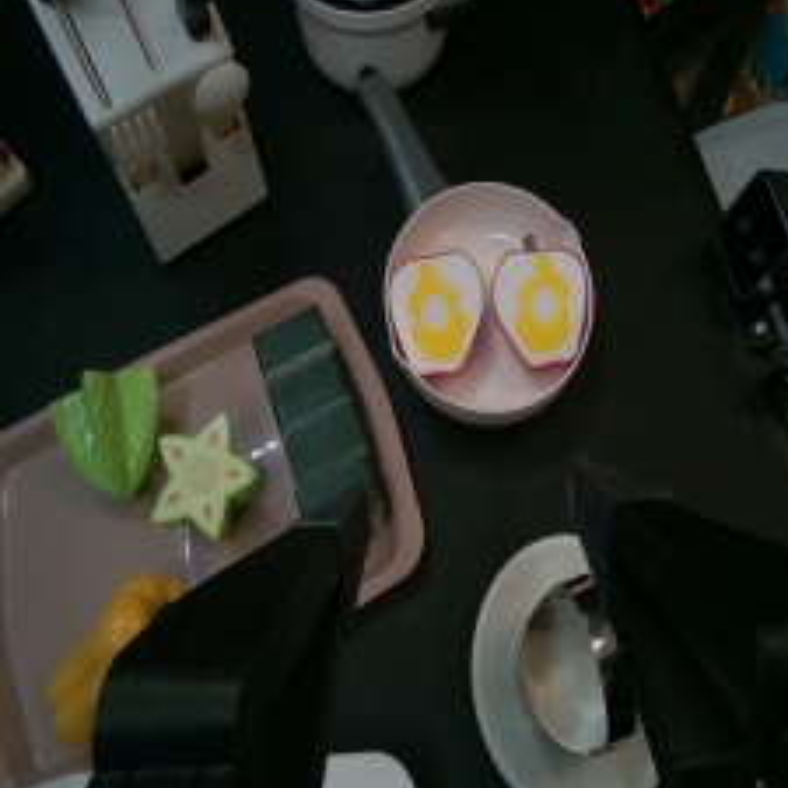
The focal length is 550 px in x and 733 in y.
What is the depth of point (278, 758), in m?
0.063
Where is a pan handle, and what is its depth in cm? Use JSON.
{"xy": [415, 173], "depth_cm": 35.5}
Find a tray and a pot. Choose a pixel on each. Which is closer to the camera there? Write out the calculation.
Tray: at (68, 544), depth ≈ 31.1 cm
Pot: at (481, 222), depth ≈ 35.4 cm
Comparison: 31.1 < 35.4
Closer to the camera: tray
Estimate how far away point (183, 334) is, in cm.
35.2
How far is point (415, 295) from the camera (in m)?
0.327
